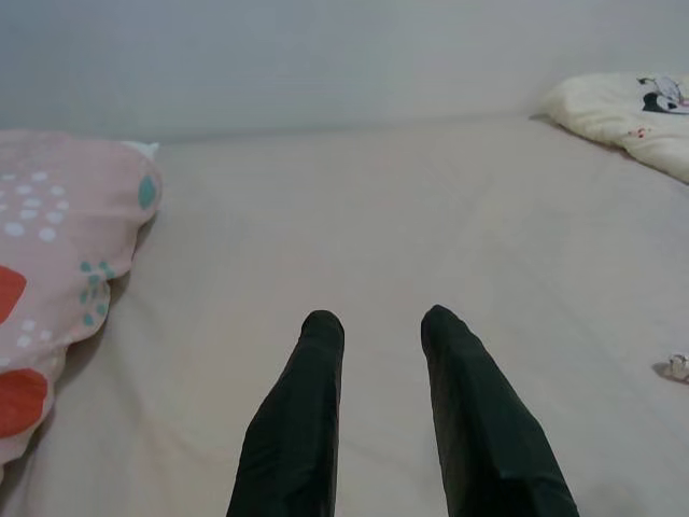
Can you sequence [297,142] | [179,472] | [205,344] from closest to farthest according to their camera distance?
[179,472] < [205,344] < [297,142]

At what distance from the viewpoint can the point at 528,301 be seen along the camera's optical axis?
0.473 metres

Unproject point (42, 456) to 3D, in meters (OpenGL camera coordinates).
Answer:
(-0.235, -0.154, -0.338)

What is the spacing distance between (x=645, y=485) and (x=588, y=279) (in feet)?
0.794

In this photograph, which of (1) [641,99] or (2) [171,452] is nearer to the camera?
(2) [171,452]

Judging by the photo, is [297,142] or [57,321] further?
[297,142]

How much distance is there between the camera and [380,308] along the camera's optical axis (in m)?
0.462

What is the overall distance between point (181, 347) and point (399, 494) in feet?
0.794

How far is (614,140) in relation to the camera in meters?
0.817

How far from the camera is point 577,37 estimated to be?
2.990 feet

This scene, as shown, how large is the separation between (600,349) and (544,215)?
0.836ft

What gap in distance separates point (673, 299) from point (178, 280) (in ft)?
1.817

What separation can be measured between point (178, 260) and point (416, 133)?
0.540m

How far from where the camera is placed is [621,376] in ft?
1.290

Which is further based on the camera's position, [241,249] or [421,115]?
[421,115]

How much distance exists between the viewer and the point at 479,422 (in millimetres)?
67

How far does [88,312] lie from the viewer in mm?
397

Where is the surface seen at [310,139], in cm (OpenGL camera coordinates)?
(-7.1, 22.4, -84.1)

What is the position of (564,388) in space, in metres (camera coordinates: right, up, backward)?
(0.190, -0.115, -0.383)

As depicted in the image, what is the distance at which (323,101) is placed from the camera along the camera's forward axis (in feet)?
2.819

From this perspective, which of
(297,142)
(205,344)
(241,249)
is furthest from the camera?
(297,142)

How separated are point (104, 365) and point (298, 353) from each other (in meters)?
0.397

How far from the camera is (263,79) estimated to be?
81.6cm
